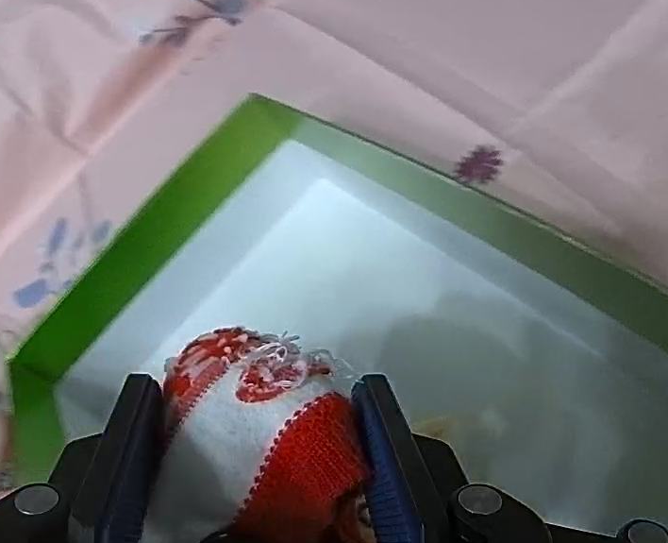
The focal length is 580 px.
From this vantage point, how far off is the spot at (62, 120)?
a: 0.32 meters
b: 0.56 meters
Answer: b
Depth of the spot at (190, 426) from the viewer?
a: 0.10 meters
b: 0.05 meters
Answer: a
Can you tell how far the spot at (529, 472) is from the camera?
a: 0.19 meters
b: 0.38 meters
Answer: a
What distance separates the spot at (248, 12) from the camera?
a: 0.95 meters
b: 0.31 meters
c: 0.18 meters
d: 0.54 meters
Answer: d
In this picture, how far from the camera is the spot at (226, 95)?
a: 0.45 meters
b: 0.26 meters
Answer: a
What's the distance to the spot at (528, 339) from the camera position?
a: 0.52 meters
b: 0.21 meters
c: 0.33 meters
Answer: b
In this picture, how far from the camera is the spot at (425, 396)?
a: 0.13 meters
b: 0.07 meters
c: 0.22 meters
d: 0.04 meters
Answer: c
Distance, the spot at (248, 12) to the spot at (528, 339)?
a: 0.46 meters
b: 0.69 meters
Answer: a
